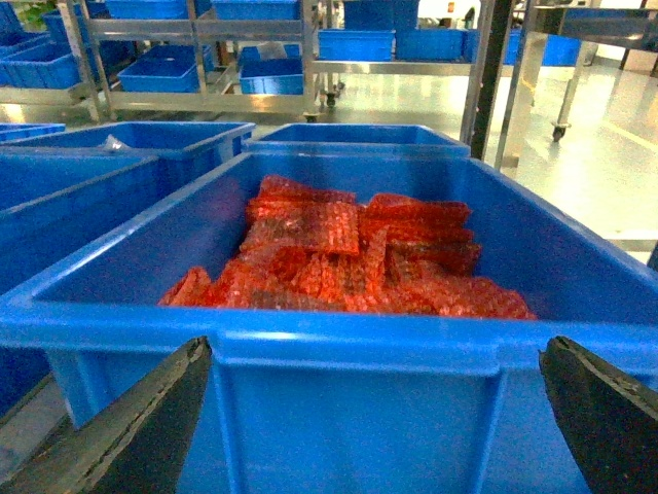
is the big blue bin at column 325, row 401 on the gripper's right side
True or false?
False
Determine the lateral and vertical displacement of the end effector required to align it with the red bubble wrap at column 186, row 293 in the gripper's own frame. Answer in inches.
Aligning the claw with the red bubble wrap at column 186, row 293 in the end effector's frame takes 5.2 inches left and 4.9 inches down.
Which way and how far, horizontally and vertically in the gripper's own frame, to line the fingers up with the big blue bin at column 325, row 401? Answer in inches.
The alignment correction needed for the big blue bin at column 325, row 401 in the end effector's frame is 0.6 inches left and 3.6 inches down.
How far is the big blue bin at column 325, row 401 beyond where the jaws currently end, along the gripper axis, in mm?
It's 61 millimetres.
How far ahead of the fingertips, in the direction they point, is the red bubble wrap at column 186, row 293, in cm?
19.3 centimetres more.
